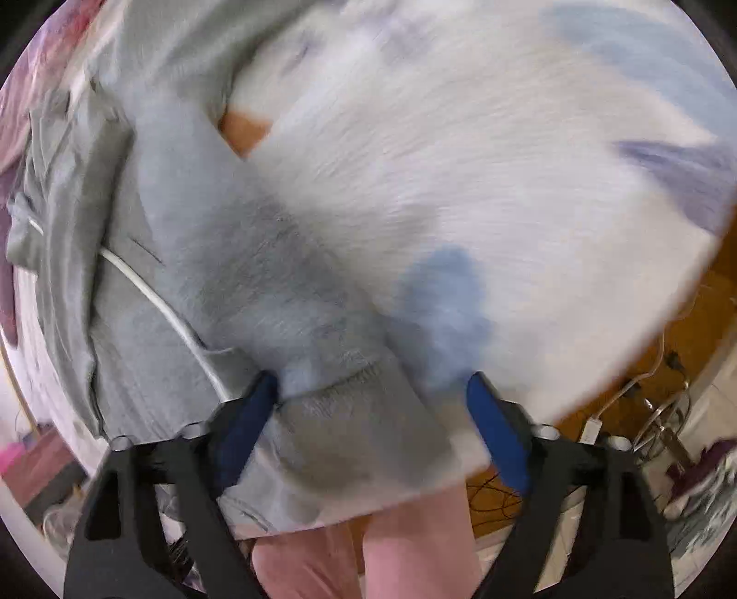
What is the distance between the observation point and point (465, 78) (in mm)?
112

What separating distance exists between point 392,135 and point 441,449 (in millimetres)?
163

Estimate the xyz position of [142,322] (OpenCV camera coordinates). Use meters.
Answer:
(-0.131, 0.011, 0.132)

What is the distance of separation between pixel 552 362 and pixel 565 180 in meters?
0.104

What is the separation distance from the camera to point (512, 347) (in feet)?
0.441

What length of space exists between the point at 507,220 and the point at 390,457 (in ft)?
0.448

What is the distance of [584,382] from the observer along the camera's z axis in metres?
0.131

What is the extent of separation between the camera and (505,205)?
0.130m

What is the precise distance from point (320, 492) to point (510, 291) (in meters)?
0.149

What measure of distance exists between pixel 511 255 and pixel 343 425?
11.8cm

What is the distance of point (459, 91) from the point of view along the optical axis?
0.379ft

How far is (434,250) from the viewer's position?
0.128 m

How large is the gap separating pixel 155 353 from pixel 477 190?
20.1cm

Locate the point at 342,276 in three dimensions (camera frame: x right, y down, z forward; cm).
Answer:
(-0.9, -1.3, 12.8)

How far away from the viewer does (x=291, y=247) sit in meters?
0.122

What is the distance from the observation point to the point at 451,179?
127 mm

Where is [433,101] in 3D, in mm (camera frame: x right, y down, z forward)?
(38, -109, 120)

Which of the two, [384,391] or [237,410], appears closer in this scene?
[237,410]

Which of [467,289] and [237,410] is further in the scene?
[467,289]

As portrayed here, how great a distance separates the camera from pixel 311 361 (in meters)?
0.120

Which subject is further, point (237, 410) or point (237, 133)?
point (237, 133)
